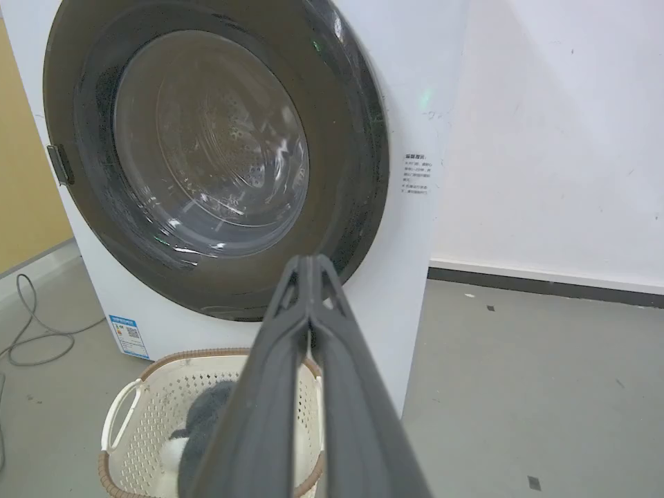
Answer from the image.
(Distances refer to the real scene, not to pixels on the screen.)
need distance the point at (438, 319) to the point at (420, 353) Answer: Somewhere around 14.0 cm.
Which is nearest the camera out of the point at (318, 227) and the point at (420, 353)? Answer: The point at (318, 227) is nearer.
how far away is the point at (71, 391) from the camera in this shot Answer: Roughly 66.3 cm.
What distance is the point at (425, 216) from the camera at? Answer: The depth is 41.6 cm.
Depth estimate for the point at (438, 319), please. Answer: I'd estimate 89.5 cm.
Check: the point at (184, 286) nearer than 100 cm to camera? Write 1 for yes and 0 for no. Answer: 1
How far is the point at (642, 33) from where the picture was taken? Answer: The point at (642, 33) sits about 68.5 cm away.
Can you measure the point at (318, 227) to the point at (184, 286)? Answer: Around 25.5 cm, point to point.
